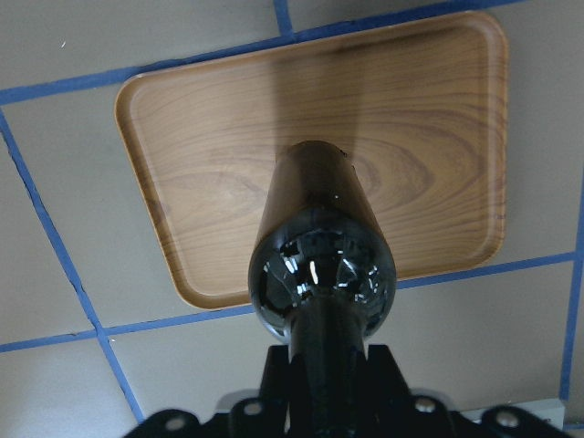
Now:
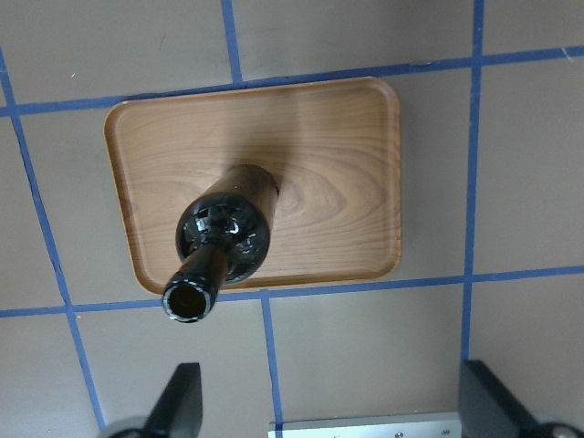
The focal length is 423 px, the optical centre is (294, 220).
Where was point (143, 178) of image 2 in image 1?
[173, 172]
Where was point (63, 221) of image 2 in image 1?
[78, 234]
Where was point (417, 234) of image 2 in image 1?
[521, 209]
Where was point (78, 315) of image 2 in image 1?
[111, 338]
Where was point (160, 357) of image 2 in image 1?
[213, 374]
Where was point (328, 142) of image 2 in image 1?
[411, 104]
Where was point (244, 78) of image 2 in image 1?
[295, 29]
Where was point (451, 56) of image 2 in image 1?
out of view
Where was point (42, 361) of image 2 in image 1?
[77, 391]
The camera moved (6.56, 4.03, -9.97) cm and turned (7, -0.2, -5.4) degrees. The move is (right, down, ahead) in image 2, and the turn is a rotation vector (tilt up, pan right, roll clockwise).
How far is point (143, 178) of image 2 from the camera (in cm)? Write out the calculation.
In image 1: (173, 172)
Lens distortion: small
With the camera's turn undone = (173, 172) rotated by (-7, 0.2, 5.4) degrees = (178, 213)
Disparity in x = 178 − 143 = 35 px
Pixels from centre = 178 − 294 = -116 px
Depth = (focal length × move right − pixels from centre × move ahead) / disparity = (423 × 6.56 − (-116) × (-9.97)) / 35 = (2774.88 − 1156.52) / 35 = 1618.36 / 35 = 46.2 cm
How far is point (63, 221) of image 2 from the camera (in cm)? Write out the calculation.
In image 1: (78, 234)
Lens distortion: small
With the camera's turn undone = (78, 234) rotated by (-7, 0.2, 5.4) degrees = (75, 265)
Disparity in y = 265 − 221 = 44 px
Pixels from centre = 265 − 220 = 45 px
Depth = (focal length × move down − pixels from centre × move ahead) / disparity = (423 × 4.03 − 45 × (-9.97)) / 44 = (1704.69 − (-448.65)) / 44 = 2153.34 / 44 = 48.9 cm
